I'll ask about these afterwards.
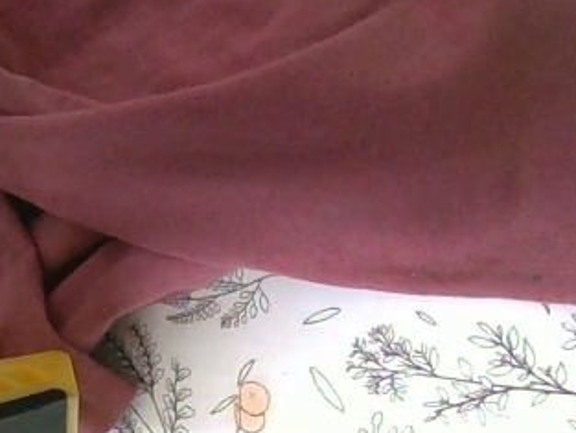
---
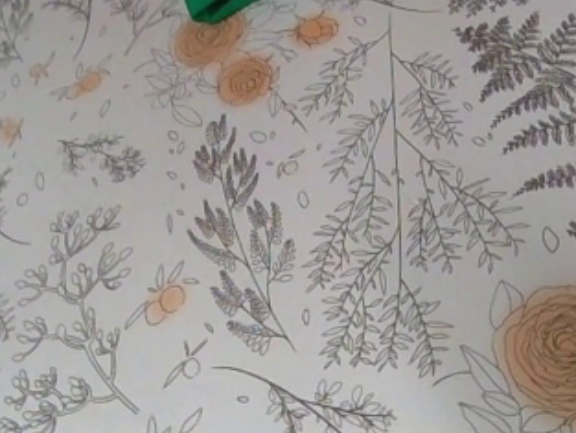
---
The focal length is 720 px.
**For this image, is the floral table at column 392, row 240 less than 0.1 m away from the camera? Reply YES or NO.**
NO.

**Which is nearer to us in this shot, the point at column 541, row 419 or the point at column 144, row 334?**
The point at column 541, row 419.

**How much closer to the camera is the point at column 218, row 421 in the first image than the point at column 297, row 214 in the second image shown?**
0.067 m.

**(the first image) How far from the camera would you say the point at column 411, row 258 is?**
0.180 m.

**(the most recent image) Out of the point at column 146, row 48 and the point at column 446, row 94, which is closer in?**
The point at column 446, row 94.

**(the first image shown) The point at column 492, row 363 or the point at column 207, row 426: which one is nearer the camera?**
The point at column 492, row 363.

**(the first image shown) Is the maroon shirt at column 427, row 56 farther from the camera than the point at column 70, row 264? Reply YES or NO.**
NO.

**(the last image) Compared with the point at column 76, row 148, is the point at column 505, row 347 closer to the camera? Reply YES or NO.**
YES.

